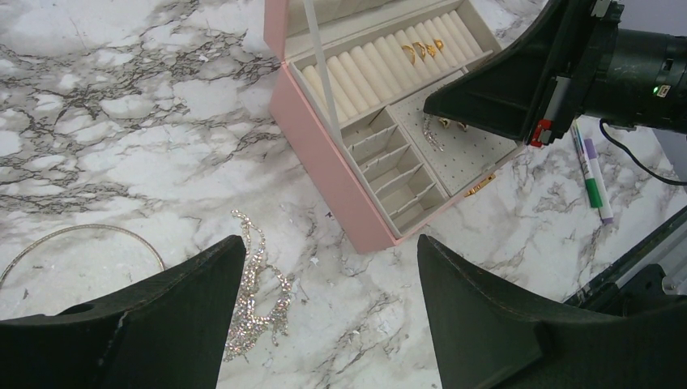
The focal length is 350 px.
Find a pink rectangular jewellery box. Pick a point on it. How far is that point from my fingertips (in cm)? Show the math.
Where the fingertips would meet: at (329, 243), depth ≈ 14.9 cm
Pink rectangular jewellery box: at (394, 165), depth ≈ 32.1 cm
Forward = object depth − fingertip depth = 32.1 − 14.9 = 17.2 cm
Right of the fingertips ≈ 5.1 cm
Down from the fingertips ≈ -4.9 cm
Distance = √(forward² + right² + down²) = √(17.2² + 5.1² + (-4.9)²) = 18.6 cm
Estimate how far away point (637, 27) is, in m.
0.58
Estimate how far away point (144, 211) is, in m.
0.29
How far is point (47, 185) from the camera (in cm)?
27.0
